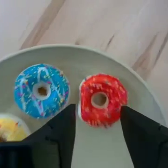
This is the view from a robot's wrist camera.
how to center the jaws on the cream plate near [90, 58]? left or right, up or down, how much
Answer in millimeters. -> left by 7 millimetres; up by 29 millimetres
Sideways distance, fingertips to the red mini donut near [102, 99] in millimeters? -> right by 5 millimetres
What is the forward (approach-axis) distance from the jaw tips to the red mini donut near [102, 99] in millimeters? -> 37 millimetres
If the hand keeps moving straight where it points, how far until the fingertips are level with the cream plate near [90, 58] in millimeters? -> 53 millimetres
